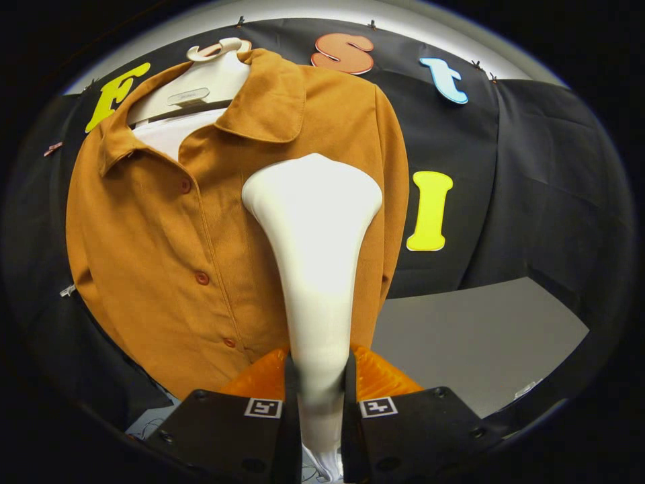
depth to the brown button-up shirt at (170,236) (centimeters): 16
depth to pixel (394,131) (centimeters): 18
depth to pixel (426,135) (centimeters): 56
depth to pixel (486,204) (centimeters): 70
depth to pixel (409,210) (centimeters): 66
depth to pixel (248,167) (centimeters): 16
